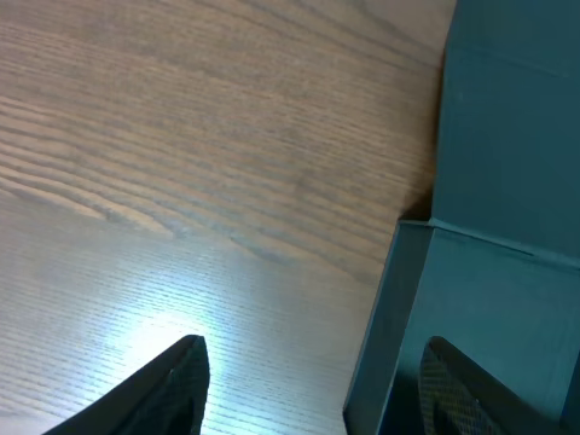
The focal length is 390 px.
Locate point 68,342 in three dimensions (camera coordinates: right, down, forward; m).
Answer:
(-0.192, 0.108, 0.348)

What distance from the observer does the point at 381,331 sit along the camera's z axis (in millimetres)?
313

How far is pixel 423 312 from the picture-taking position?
345mm

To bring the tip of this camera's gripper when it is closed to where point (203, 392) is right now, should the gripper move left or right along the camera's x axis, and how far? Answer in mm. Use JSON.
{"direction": "left", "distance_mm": 25}

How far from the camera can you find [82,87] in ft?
1.120

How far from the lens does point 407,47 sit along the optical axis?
33.9 cm

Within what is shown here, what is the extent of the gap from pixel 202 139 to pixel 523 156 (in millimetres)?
262

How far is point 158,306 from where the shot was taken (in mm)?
347

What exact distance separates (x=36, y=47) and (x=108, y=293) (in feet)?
0.711

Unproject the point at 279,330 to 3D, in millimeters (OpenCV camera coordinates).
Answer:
(-9, 100, 346)

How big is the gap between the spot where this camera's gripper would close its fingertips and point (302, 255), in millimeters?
250

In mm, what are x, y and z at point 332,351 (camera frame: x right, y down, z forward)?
(38, 119, 347)

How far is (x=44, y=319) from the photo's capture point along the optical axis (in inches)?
13.67

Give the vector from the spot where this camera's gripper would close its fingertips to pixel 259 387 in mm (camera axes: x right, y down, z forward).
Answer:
(-31, 116, 253)

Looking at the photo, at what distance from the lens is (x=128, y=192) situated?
0.344 meters

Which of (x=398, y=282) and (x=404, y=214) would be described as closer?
(x=398, y=282)

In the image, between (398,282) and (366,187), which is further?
(366,187)

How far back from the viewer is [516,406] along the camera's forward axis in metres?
0.060

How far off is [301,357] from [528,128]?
0.891 feet

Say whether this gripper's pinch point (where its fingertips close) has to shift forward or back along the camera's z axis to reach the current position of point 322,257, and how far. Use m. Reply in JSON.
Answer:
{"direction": "forward", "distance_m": 0.249}

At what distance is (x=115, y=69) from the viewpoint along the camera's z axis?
0.341 metres

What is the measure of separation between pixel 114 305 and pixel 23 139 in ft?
0.526

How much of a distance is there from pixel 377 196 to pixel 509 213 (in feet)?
0.354

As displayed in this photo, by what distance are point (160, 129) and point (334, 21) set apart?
0.583 feet
